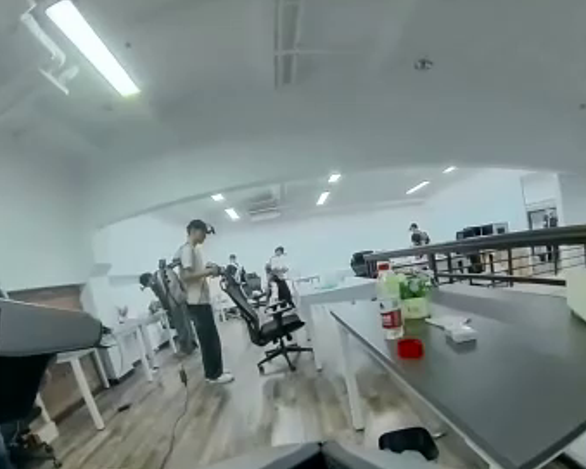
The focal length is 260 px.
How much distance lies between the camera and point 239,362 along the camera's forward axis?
107.85 inches

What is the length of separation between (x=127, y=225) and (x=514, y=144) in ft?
18.982

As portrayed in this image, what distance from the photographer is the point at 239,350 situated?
3182 mm

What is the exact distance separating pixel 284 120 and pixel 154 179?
1598 mm

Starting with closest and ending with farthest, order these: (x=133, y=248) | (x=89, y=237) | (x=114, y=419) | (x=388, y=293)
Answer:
1. (x=388, y=293)
2. (x=114, y=419)
3. (x=89, y=237)
4. (x=133, y=248)

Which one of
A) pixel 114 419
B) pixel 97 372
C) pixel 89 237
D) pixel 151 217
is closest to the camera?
pixel 114 419

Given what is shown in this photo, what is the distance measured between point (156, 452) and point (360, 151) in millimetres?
3415

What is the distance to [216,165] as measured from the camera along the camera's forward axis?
3.005m

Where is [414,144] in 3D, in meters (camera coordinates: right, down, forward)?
(1.428, -1.156, 3.063)

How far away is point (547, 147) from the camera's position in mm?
3023

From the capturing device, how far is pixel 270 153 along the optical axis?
3.016m

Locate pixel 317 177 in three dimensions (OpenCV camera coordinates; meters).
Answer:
(0.268, -0.658, 3.075)

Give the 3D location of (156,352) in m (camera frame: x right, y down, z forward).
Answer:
(-2.327, 1.815, 3.839)

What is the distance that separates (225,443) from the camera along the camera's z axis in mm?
1278

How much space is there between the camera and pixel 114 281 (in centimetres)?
332.8

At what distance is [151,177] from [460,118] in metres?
3.789

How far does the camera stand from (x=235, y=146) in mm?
3012

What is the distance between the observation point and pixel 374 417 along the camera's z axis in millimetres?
1264

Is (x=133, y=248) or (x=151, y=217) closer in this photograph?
(x=133, y=248)

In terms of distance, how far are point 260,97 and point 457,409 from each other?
10.955 ft

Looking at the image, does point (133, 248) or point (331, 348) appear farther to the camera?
point (133, 248)

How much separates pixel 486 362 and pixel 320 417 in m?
1.370

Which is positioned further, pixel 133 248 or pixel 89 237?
pixel 133 248
